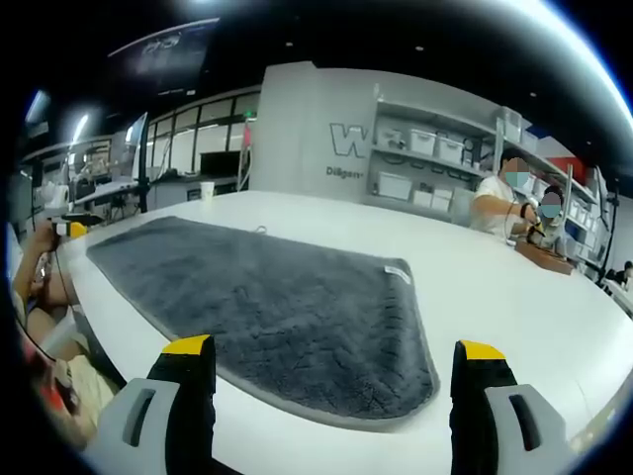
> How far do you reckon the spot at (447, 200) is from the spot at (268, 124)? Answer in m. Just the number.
2.61
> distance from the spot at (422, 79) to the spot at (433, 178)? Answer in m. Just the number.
1.51
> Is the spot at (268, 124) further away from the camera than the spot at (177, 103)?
No
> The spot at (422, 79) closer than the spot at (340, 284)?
No
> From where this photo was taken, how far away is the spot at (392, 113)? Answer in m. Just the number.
2.10
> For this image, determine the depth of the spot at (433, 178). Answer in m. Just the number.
2.44
